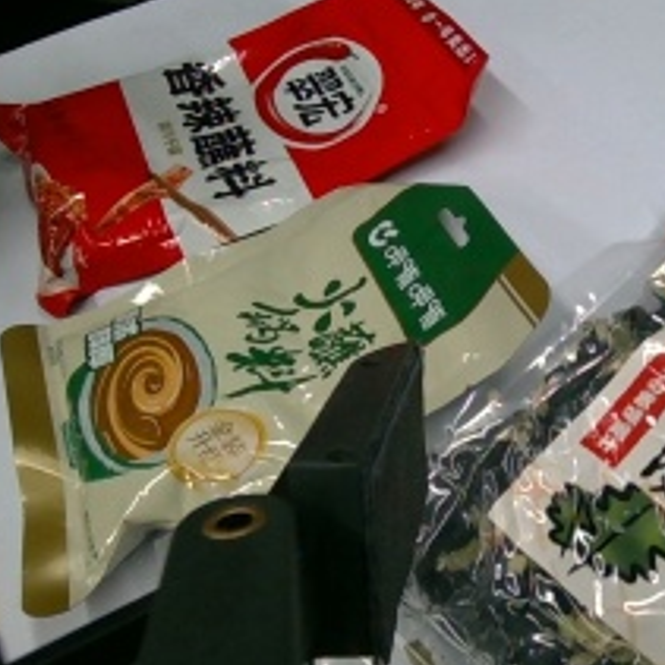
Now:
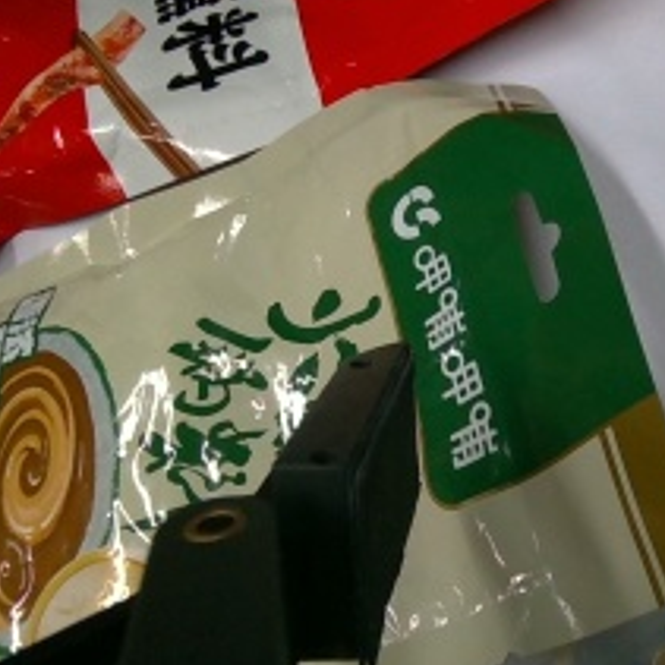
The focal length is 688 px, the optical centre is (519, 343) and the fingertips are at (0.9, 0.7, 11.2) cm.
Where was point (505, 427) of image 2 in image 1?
[449, 305]
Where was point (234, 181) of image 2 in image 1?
[263, 240]
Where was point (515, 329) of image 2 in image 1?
[446, 265]
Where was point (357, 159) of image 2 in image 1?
[342, 217]
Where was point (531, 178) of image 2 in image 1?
[448, 202]
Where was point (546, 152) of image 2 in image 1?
[454, 191]
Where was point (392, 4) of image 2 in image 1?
[348, 151]
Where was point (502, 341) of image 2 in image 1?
[440, 271]
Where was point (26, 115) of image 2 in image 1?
[123, 212]
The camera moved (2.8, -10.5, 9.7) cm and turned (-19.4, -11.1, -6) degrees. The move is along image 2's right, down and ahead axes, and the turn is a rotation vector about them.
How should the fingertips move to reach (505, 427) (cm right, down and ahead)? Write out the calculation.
Match in image 1: (449, 305)
Lens distortion: small
With the camera's turn undone = (449, 305) rotated by (19.4, 11.1, 6) degrees = (601, 56)
Parallax in y = 56 - 427 = -371 px
Pixels from centre = 56 - 343 = -287 px
Depth = (focal length · move down - pixels from centre · move ahead) / parallax = (688 · (-10.5) - (-287) · 9.7) / (-371) = (-7224 - (-2783.9)) / (-371) = -4440.1 / (-371) = 12.0 cm
Right of the camera = (x - centre x) · depth / focal length = (505 - 519) · 12.0 / 688 = -0.2 cm
Down from the camera = (y - centre y) · depth / focal length = (427 - 343) · 12.0 / 688 = 1.5 cm
From the fingertips = (right, down, depth) - fingertips = (-0.2, 1.5, 12.0) - (0.9, 0.7, 11.2) = (-1.1, 0.8, 0.8) cm
If I closed now, would that point be between the fingertips? maybe
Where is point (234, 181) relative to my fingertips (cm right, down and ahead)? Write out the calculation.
Match in image 1: (263, 240)
Lens distortion: small
With the camera's turn undone = (263, 240) rotated by (19.4, 11.1, 6) degrees = (411, -31)
Parallax in y = -31 - 181 = -212 px
Pixels from centre = -31 - 343 = -374 px
Depth = (focal length · move down - pixels from centre · move ahead) / parallax = (688 · (-10.5) - (-374) · 9.7) / (-212) = (-7224 - (-3627.8)) / (-212) = -3596.2 / (-212) = 17.0 cm
Right of the camera = (x - centre x) · depth / focal length = (234 - 519) · 17.0 / 688 = -7.0 cm
Down from the camera = (y - centre y) · depth / focal length = (181 - 343) · 17.0 / 688 = -4.0 cm
From the fingertips = (right, down, depth) - fingertips = (-7.0, -4.0, 17.0) - (0.9, 0.7, 11.2) = (-7.9, -4.7, 5.8) cm
If I closed now, would that point be between the fingertips? no
